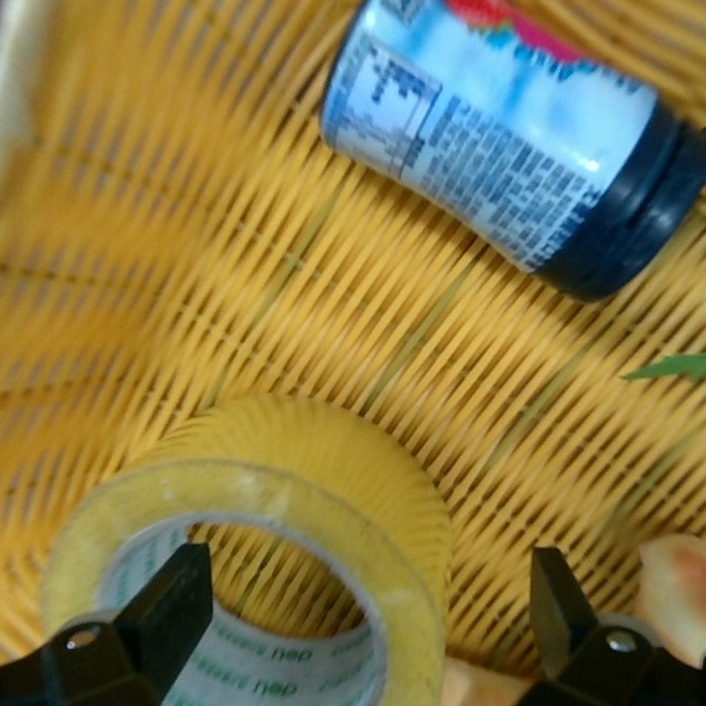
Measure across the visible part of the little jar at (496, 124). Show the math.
Physical size ~ 8.0 cm
Edges: (344, 36), (676, 229)
Size in the image = sqrt((676 - 344)**2 + (229 - 36)**2) = 384 px
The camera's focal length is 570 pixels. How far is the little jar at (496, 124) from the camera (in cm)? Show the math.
Distance from the camera = focal length * physical size / size in the image = 570 * 8.0 / 384 = 11.9 cm
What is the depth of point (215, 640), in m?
0.197
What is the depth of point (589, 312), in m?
0.170
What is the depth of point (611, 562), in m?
0.190
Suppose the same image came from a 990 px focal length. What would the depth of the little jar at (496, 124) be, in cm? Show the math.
Distance from the camera = focal length * physical size / size in the image = 990 * 8.0 / 384 = 20.6 cm
